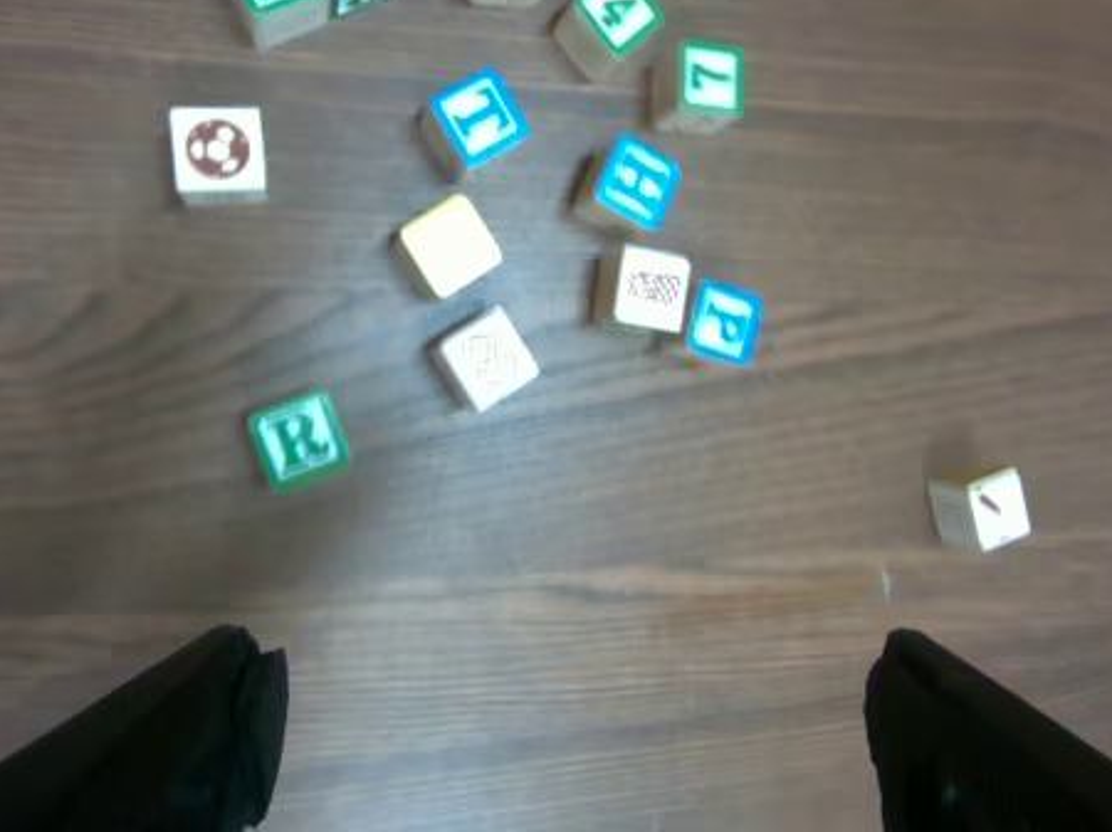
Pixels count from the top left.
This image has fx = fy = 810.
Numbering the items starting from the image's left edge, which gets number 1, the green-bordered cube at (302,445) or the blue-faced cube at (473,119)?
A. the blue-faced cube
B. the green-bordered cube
B
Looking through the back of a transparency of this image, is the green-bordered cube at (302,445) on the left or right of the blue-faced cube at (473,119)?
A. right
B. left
A
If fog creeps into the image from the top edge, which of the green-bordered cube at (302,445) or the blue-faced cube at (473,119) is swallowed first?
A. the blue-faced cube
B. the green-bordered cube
A
